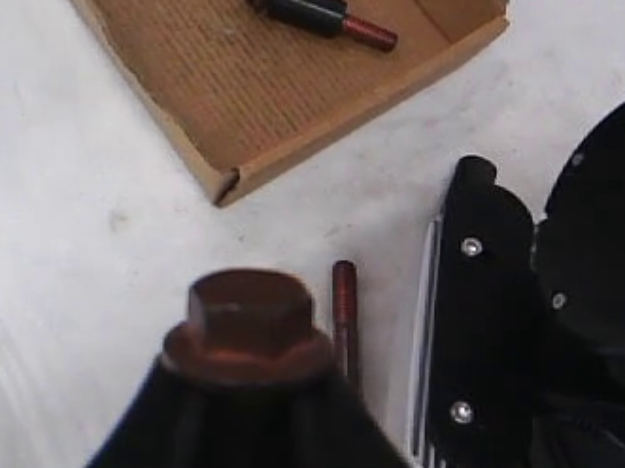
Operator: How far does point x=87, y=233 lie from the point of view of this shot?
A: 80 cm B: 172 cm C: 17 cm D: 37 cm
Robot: D: 37 cm
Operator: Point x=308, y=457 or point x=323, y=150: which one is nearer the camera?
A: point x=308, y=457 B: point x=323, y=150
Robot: A: point x=308, y=457
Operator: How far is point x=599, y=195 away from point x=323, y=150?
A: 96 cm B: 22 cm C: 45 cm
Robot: B: 22 cm
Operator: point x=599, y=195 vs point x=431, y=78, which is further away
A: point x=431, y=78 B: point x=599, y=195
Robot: A: point x=431, y=78
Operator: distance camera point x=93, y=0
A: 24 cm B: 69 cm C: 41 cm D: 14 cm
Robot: C: 41 cm
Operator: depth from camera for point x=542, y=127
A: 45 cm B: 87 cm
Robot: A: 45 cm
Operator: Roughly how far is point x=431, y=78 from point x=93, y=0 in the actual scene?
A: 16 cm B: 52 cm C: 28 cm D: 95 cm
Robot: A: 16 cm
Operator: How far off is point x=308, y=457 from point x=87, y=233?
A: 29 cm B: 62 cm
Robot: A: 29 cm
